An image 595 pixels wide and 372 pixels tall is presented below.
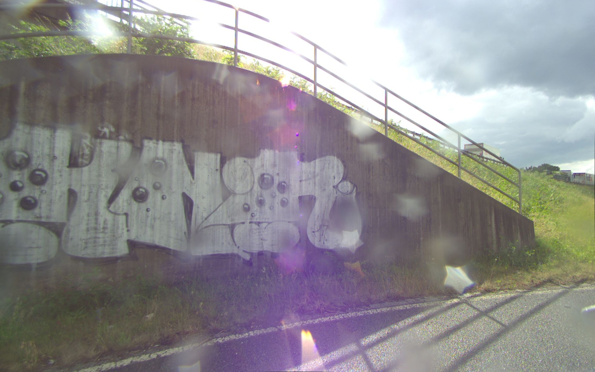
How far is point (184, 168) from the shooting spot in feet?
17.2

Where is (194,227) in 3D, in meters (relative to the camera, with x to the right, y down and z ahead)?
(-1.81, 0.64, 5.24)

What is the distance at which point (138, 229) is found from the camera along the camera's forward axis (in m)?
4.79

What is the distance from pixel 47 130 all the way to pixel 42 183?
2.37 feet

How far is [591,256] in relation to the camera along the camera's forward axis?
741 cm

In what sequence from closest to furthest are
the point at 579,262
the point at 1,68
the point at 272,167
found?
the point at 1,68 < the point at 272,167 < the point at 579,262

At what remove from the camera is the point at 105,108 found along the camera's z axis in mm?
4662

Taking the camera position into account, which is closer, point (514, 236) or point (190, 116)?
point (190, 116)

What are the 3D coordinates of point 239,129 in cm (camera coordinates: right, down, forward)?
(-113, -105, 569)

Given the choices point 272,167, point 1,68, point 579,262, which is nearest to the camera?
point 1,68

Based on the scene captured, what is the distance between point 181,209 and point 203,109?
1733 mm

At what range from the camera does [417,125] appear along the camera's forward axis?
24.6 feet

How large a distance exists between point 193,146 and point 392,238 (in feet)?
15.2

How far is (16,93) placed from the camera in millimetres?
4153

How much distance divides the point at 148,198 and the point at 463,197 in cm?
705

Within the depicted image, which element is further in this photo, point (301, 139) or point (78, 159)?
point (301, 139)

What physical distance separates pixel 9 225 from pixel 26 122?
53.5 inches

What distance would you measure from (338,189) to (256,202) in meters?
1.84

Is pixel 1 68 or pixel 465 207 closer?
pixel 1 68

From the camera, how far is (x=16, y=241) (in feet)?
13.5

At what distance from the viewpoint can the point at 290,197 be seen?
19.9 feet

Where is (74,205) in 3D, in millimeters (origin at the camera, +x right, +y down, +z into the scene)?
(-3259, 233, 4412)

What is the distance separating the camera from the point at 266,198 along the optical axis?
5.89 meters
